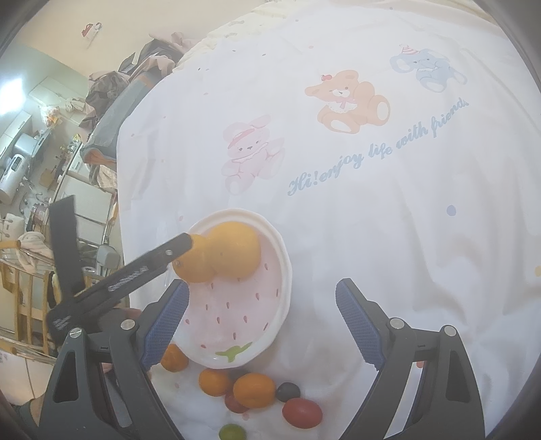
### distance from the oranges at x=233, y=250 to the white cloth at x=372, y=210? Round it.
14 cm.

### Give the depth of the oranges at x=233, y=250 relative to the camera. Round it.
21 cm.

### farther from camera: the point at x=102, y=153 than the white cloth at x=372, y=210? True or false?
True.

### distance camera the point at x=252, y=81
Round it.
36 cm.

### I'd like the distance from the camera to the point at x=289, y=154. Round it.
26 cm.

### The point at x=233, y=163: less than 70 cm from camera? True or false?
True.

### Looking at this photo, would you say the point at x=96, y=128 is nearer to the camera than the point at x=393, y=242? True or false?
False.

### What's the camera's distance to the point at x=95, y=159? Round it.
40 cm.

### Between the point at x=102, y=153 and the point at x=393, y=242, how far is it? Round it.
62 cm.

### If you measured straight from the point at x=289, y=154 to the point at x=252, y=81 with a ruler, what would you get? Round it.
24 cm.

